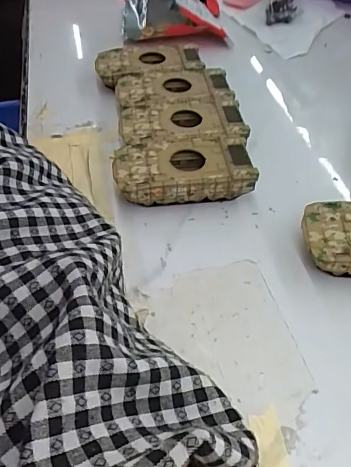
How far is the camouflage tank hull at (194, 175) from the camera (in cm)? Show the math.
Edge pixels: (114, 180), (258, 170)
True size: about 10.5 cm
Size in the image = sqrt((258 - 114)^2 + (180 - 170)^2) = 144 px
Focal length: about 440 px
Distance from the camera = focal length * true size / size in the image = 440 * 10.5 / 144 = 32.1 cm
